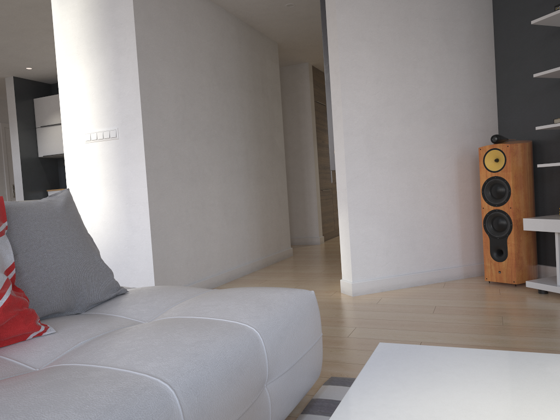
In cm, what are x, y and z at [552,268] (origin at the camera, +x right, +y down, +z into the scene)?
(200, 43, 356)

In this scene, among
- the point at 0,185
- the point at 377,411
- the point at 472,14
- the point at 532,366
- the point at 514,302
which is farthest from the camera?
the point at 0,185

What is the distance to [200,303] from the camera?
162 cm

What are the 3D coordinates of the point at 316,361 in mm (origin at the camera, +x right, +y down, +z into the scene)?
(135, 555, 1772)

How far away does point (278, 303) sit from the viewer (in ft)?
5.31

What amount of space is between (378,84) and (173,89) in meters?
1.54

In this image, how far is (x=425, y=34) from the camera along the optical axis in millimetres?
3670

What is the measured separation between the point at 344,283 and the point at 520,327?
130 cm

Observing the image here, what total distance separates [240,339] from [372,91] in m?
2.62

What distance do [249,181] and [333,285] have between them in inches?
58.1

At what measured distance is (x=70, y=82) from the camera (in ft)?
11.8

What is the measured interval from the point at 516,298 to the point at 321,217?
12.8ft

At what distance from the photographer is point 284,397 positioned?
149 cm

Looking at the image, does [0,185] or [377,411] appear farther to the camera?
[0,185]

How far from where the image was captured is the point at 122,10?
3.37 metres

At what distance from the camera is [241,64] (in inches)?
188

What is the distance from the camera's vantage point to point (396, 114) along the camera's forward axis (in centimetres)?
359

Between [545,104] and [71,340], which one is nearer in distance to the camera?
[71,340]

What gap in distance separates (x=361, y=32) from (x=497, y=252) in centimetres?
186

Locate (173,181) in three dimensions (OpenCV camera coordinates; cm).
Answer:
(-80, -22, 367)

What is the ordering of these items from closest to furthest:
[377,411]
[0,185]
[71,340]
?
[377,411] < [71,340] < [0,185]

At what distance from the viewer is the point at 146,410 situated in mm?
938

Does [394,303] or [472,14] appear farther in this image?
[472,14]
